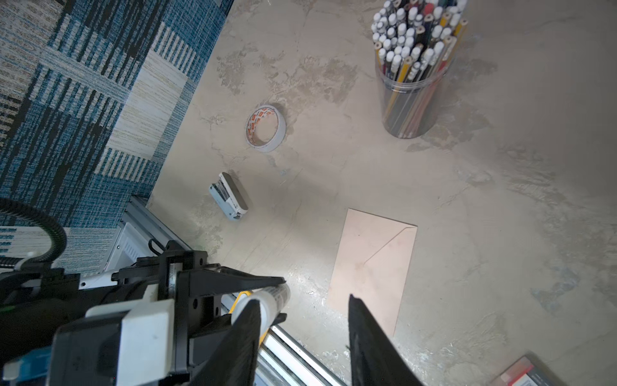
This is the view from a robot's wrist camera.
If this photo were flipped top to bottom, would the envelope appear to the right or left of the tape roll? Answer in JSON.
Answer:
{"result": "right"}
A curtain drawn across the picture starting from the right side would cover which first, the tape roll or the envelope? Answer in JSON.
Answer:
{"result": "the envelope"}
